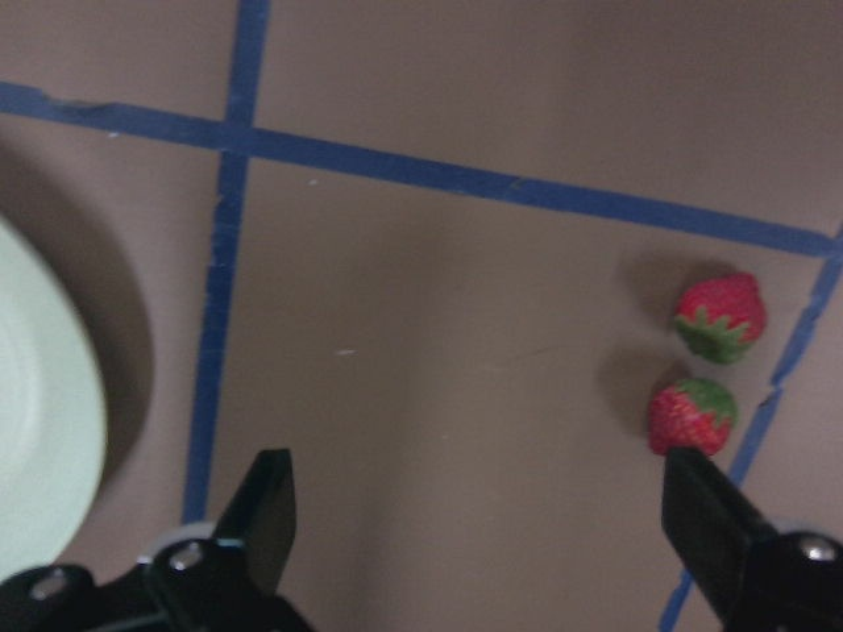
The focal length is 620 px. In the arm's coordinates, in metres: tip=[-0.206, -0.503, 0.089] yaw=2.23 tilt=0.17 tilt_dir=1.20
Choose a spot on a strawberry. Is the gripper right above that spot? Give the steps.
Strawberry: pixel (694, 411)
Going straight down, the gripper lands at: (445, 333)
Gap right in the image ≈ 0.096 m
Gap up in the image ≈ -0.029 m
Image right, in the arm's axes = (cos(yaw), sin(yaw)) = (cos(2.23), sin(2.23)) = (-0.612, 0.790)
Image up, in the arm's axes = (-sin(yaw), cos(yaw)) = (-0.790, -0.612)
Move = gap right · image right + gap up · image up = 0.096 · (-0.612, 0.790) + (-0.029) · (-0.790, -0.612) = (-0.036, 0.094) m
Goal = tip + move = (-0.206, -0.503) + (-0.036, 0.094) = (-0.242, -0.409) m
Length of the move = √((-0.036)² + 0.094²) = 0.101 m
Lined up (within 0.02 m)? 0.101 ≥ 0.02, so no
